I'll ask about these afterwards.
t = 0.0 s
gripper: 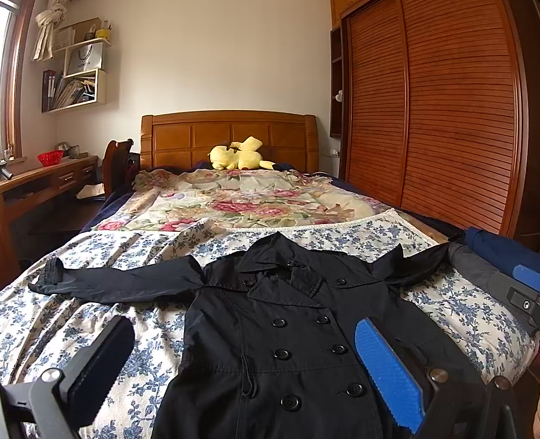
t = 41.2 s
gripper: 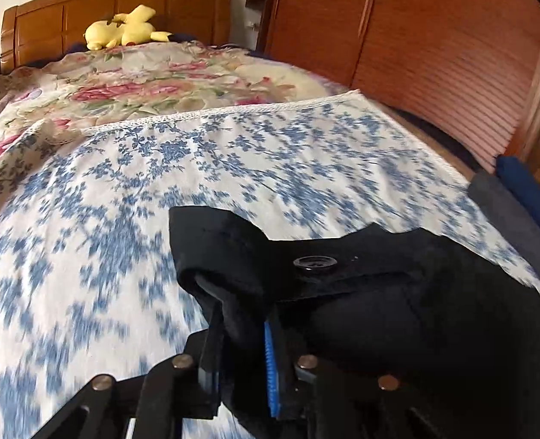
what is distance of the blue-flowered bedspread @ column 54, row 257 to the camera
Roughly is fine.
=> Roughly 0.2 m.
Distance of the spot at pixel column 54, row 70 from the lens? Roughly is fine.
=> Roughly 0.7 m.
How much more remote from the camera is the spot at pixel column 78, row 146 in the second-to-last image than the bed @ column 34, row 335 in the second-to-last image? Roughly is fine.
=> Roughly 1.5 m.
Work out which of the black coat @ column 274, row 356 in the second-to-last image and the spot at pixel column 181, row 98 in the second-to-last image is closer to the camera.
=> The black coat @ column 274, row 356 in the second-to-last image.
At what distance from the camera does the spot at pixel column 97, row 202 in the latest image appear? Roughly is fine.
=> Roughly 0.3 m.
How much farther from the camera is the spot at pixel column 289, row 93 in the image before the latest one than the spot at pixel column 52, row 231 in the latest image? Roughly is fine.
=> 1.9 m.
